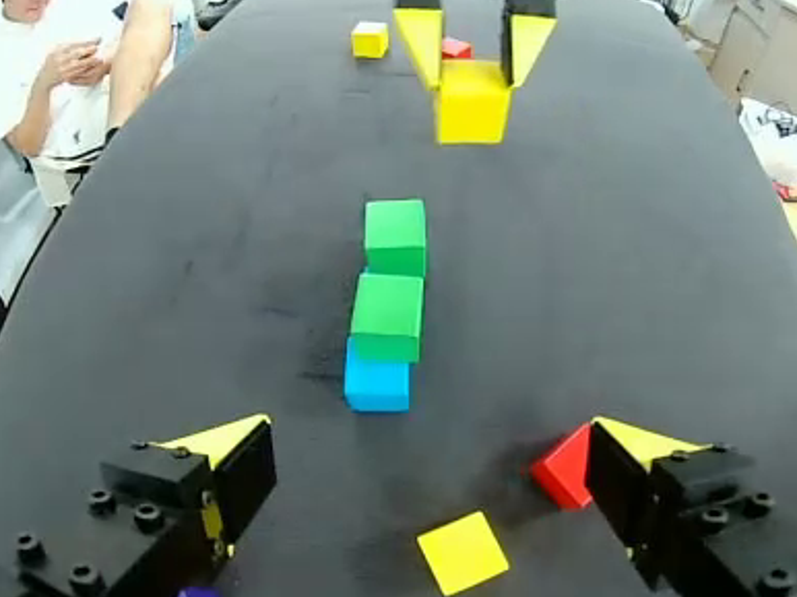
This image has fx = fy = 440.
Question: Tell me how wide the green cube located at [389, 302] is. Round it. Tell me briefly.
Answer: 1 in

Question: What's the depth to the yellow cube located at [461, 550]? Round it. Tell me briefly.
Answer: Roughly 6 in from the viewpoint.

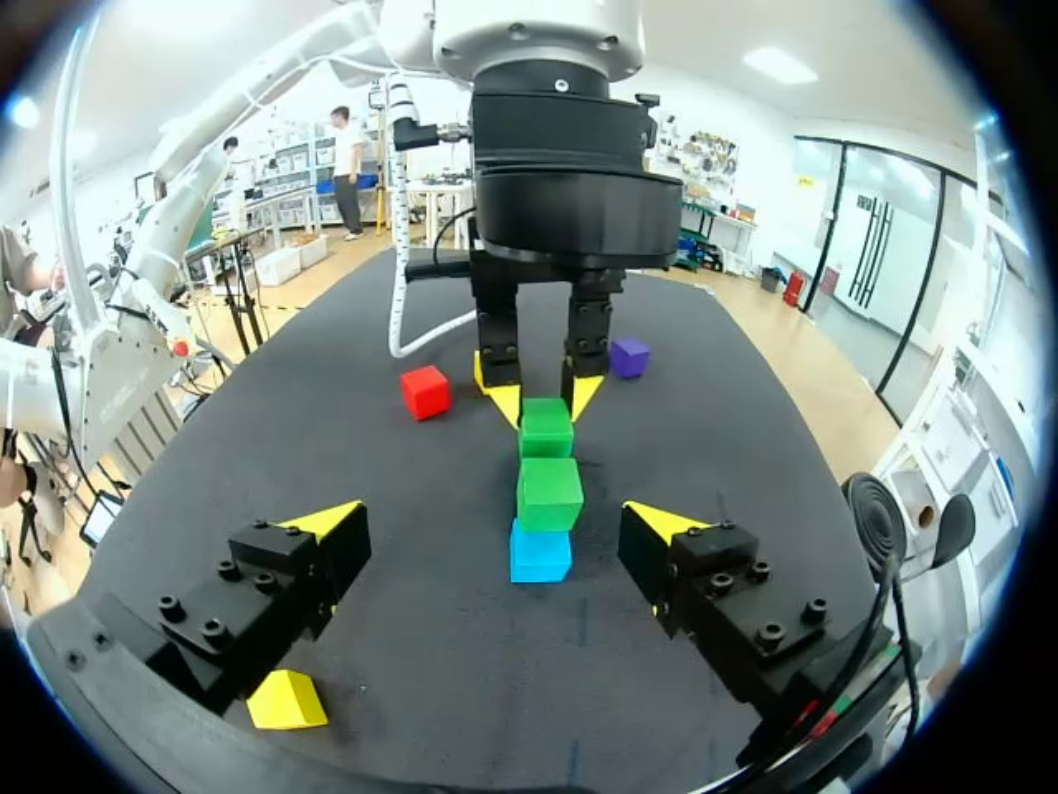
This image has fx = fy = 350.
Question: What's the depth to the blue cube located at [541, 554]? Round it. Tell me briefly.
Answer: Roughly 7 in from the viewpoint.

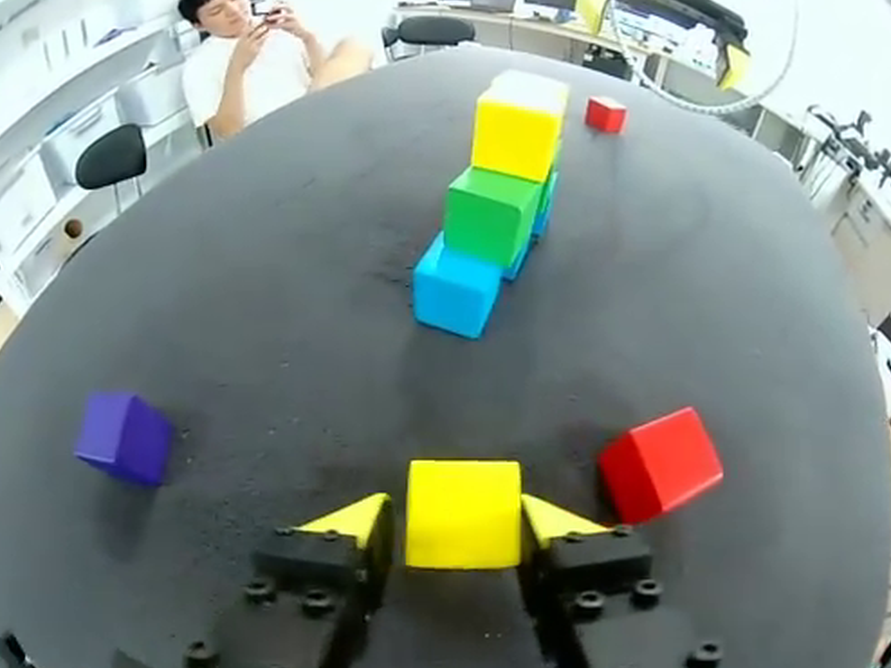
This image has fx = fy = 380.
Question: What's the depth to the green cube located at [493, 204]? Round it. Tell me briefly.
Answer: Roughly 5 in from the viewpoint.

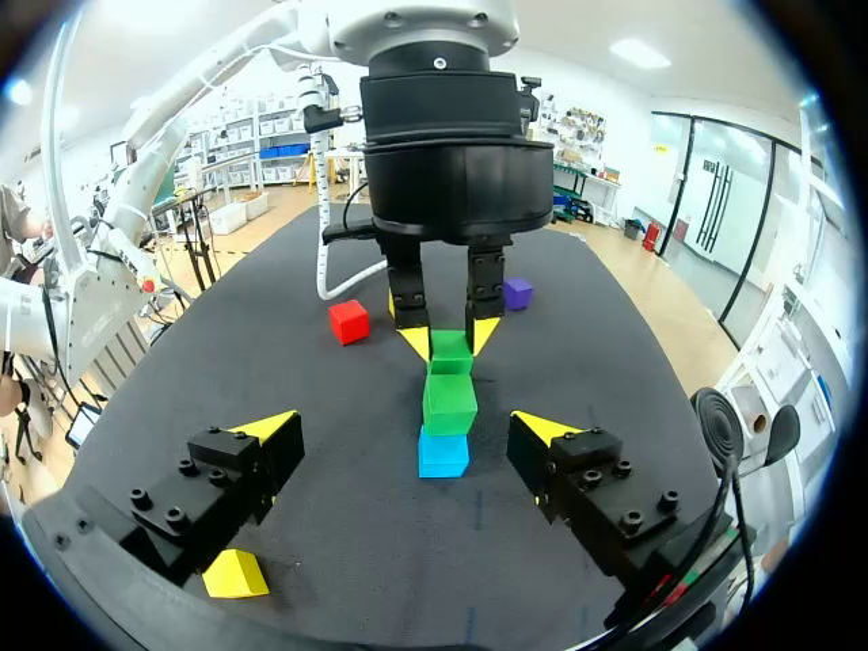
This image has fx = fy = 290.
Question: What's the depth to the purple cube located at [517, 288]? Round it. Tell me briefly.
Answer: Roughly 13 in from the viewpoint.

